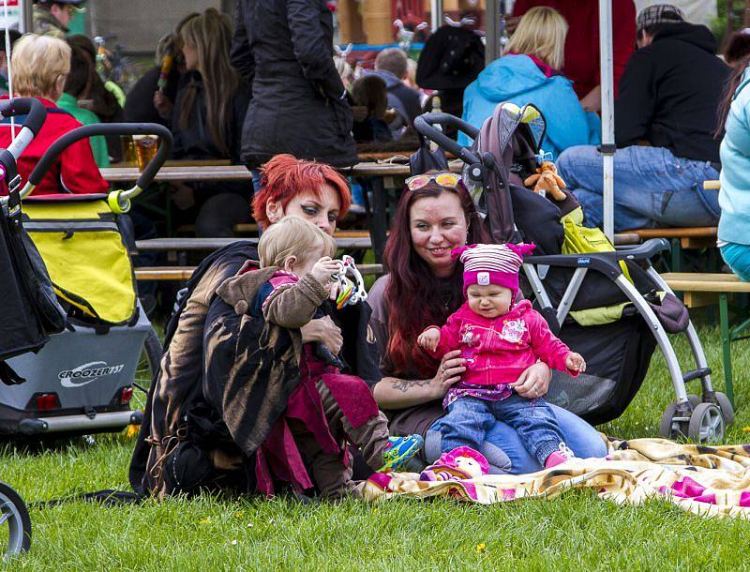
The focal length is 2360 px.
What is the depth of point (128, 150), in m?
18.250
